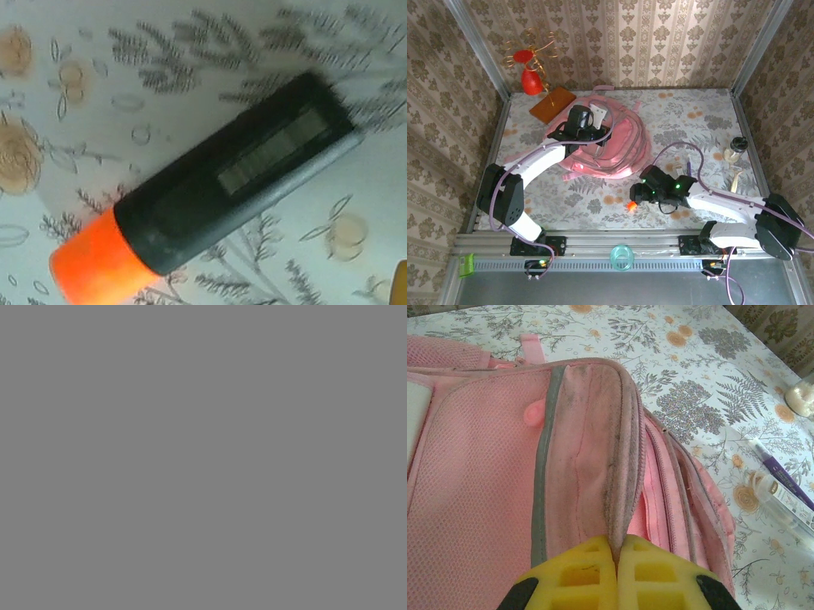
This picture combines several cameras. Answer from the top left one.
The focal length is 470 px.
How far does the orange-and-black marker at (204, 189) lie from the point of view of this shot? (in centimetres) Roughly 13.3 cm.
